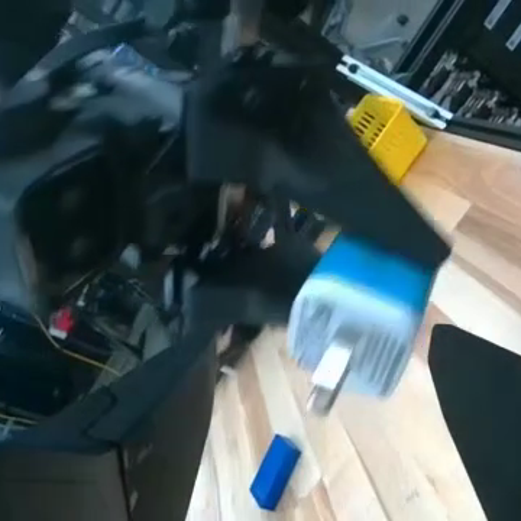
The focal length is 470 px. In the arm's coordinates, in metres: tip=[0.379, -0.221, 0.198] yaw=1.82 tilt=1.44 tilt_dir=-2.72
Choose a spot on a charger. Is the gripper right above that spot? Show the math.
Charger: pixel (359, 322)
Where the gripper would land: right of the picture
Error right in the picture: about 0.004 m
Error up in the picture: about 0.011 m
Picture right, in the arm's axes = (cos(yaw), sin(yaw)) = (cos(1.82), sin(1.82)) = (-0.247, 0.969)
Picture up, in the arm's axes = (-sin(yaw), cos(yaw)) = (-0.969, -0.247)
Move = error right * picture right + error up * picture up = 0.004 * (-0.247, 0.969) + 0.011 * (-0.969, -0.247) = (-0.012, 0.001) m
Target = tip + move = (0.379, -0.221) + (-0.012, 0.001) = (0.367, -0.220) m
Distance to move = sqrt((-0.012)^2 + 0.001^2) = 0.012 m
Lined up (within 0.02 m)? 0.012 < 0.02, so yes
